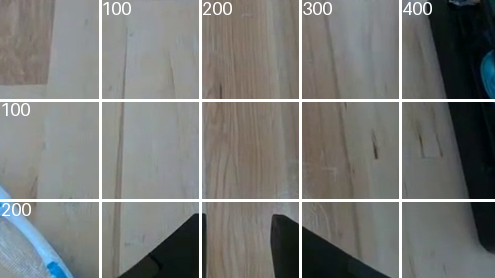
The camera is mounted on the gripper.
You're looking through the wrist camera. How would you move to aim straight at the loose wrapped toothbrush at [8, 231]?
11.0 cm left / 3.1 cm down.
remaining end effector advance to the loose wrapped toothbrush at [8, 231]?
4.8 cm.
